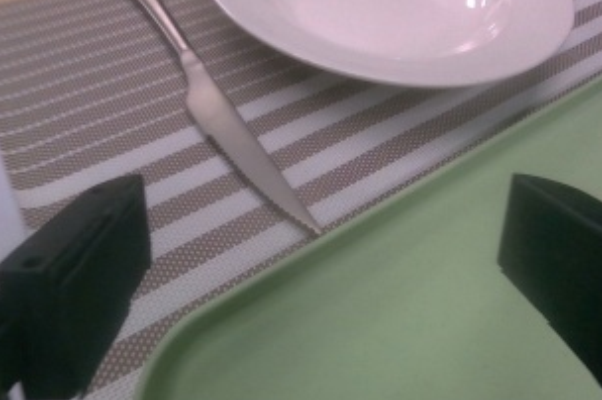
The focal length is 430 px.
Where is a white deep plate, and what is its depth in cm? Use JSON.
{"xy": [422, 8], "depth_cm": 27.2}
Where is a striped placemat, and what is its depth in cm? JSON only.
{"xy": [78, 72], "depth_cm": 22.6}
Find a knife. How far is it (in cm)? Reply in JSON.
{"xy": [218, 119], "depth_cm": 20.6}
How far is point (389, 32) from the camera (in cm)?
25.4
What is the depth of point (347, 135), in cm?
20.9
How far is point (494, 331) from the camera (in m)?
0.152
